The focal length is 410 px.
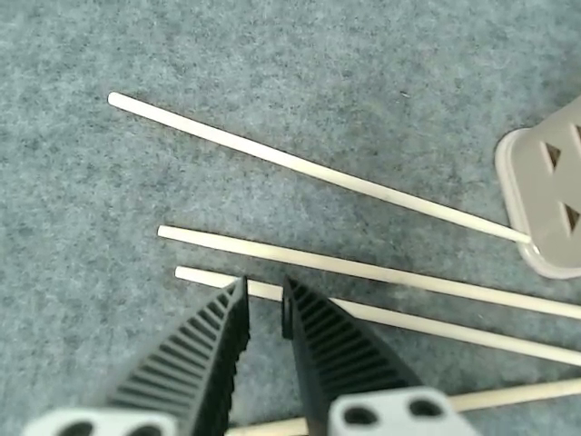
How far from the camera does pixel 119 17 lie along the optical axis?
178 millimetres

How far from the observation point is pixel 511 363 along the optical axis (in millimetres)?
157

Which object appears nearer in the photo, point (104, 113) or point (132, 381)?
point (132, 381)

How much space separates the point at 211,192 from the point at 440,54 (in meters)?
0.120

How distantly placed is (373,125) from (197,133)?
74mm

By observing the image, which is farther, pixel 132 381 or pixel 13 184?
pixel 13 184

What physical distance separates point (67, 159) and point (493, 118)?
17.9 cm

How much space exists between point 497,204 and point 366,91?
2.88 inches

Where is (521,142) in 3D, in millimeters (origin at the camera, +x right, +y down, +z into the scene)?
(95, -33, 166)

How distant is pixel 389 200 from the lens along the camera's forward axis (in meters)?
0.167

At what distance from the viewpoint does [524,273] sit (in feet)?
0.542

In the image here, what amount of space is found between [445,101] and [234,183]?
99 millimetres

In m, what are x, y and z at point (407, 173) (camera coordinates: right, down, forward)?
(0.050, -0.021, 0.171)

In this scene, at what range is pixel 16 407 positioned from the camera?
14.2cm

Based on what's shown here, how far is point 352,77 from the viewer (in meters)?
0.180

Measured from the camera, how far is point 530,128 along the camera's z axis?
179 mm

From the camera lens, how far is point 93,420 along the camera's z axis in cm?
6.7

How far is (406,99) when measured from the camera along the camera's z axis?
179 mm

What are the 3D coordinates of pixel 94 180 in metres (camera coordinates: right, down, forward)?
(-0.076, -0.017, 0.162)

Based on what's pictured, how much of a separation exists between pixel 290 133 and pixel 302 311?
84 millimetres

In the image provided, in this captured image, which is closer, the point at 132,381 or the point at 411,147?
the point at 132,381
